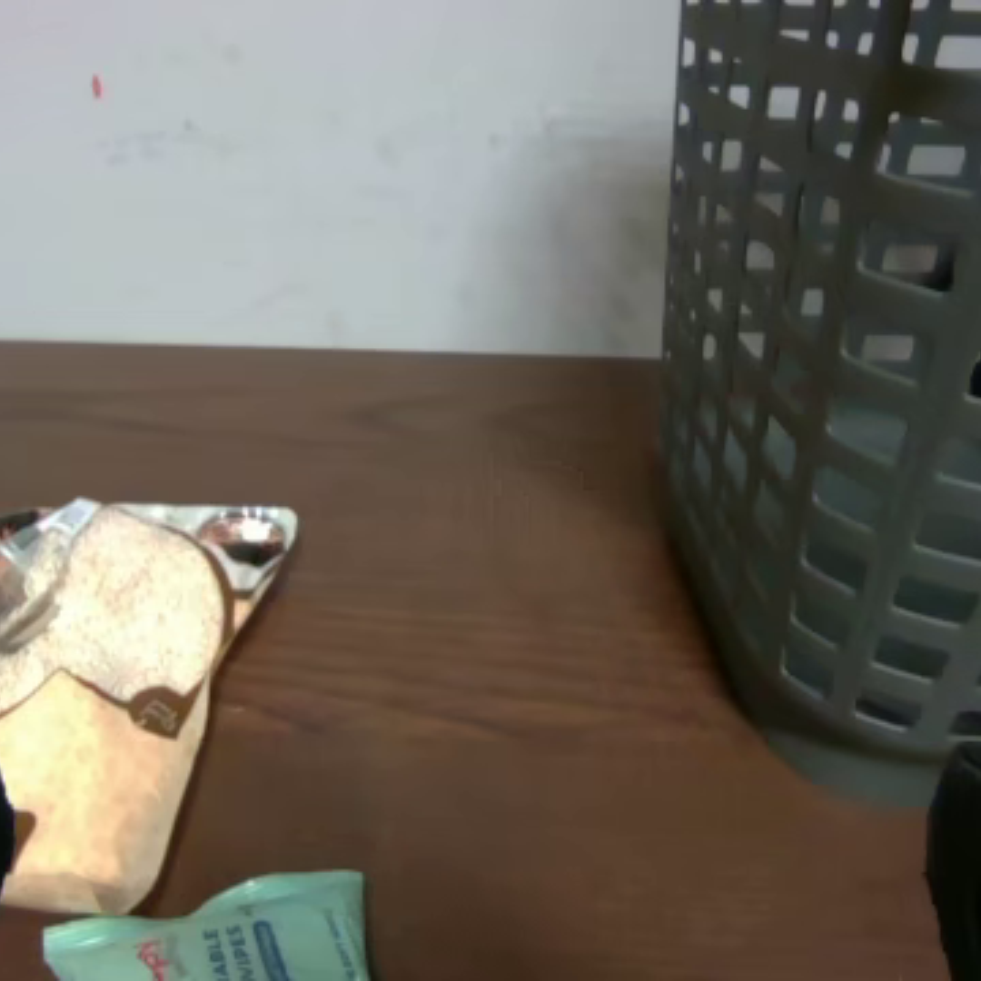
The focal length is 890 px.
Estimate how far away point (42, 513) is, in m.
0.372
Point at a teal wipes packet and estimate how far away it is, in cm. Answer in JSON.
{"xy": [276, 930], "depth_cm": 22.6}
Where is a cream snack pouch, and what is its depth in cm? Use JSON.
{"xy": [58, 685], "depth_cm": 30.9}
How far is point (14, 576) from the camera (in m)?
0.338
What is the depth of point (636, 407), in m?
0.554
